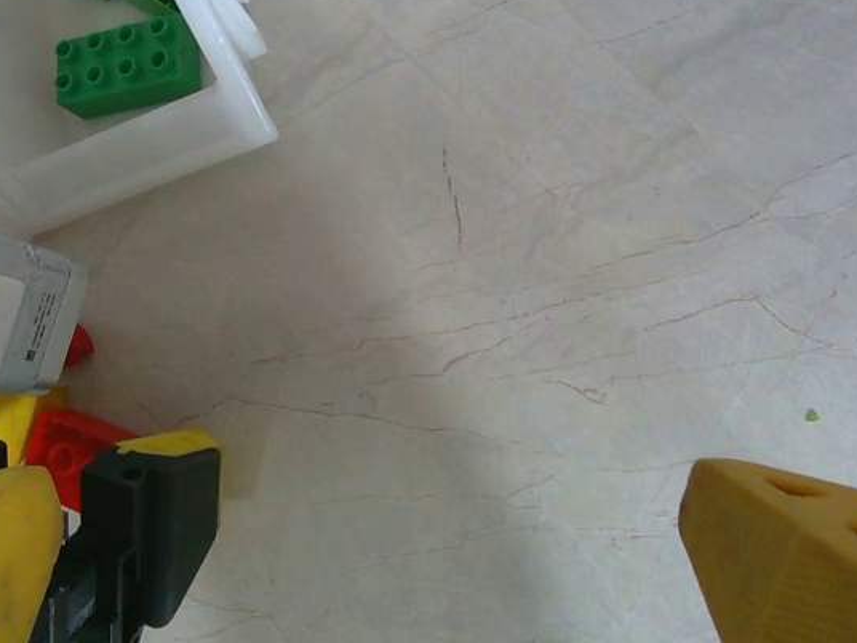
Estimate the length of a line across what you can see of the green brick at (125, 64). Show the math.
True size ≈ 3.5 cm
Opposite edges: (116, 29), (136, 108)
Apparent size = √((136 − 116)² + (108 − 29)²) = 81 px
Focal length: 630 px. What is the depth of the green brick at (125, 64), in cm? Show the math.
Distance = focal length × true size / apparent size = 630 × 3.5 / 81 = 27.2 cm
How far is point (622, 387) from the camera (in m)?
0.23
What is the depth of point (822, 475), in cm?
20.5
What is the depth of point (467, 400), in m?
0.24
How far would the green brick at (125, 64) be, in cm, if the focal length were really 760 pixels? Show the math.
Distance = focal length × true size / apparent size = 760 × 3.5 / 81 = 32.8 cm
